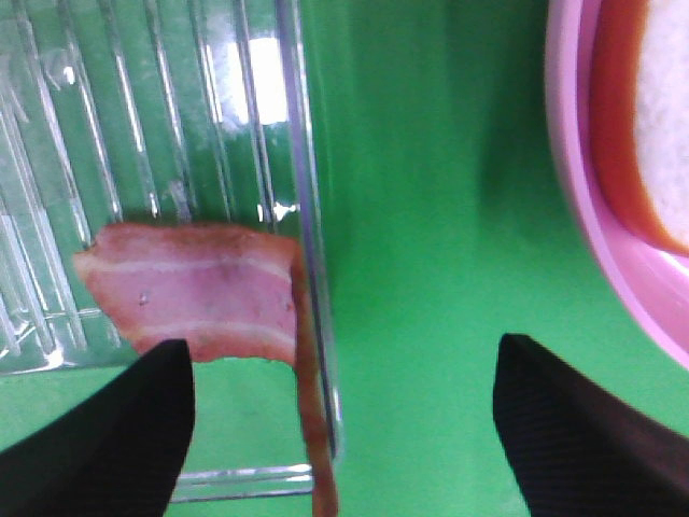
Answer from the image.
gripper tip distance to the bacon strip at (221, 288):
5.6 cm.
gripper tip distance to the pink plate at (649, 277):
9.1 cm.
